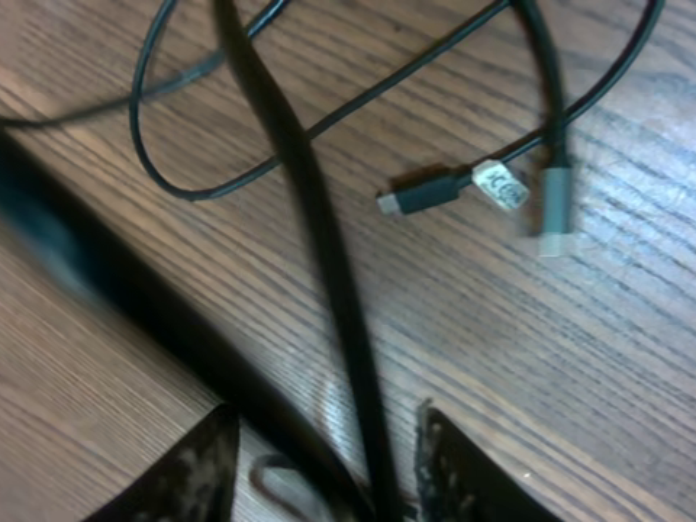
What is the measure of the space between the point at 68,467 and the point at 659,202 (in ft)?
1.057

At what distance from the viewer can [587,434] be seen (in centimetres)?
18.2

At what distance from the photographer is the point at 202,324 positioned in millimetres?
217

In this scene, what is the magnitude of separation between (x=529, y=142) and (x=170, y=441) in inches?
8.67

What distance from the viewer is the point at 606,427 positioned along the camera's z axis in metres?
0.180

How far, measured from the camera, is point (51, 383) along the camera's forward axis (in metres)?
0.255

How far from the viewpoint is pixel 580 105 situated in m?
0.155

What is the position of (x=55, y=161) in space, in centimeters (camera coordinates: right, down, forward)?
(-13.8, -4.7, 21.6)

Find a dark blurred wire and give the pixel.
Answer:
(55,231)

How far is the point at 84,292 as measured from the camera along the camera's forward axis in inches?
9.11

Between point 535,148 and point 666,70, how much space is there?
4.2 cm

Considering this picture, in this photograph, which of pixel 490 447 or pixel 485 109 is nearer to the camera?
pixel 485 109

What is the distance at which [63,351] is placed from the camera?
24.6cm

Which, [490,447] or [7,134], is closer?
[490,447]

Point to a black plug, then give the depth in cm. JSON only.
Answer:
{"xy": [428, 195], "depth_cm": 17.0}

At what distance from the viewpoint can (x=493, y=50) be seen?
15.8 cm

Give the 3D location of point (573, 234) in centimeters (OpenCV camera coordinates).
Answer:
(7.8, -0.9, 16.6)

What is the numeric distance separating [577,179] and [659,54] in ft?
0.139

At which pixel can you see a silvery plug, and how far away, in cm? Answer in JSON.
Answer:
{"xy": [556, 215], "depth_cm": 16.5}

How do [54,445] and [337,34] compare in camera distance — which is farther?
[54,445]
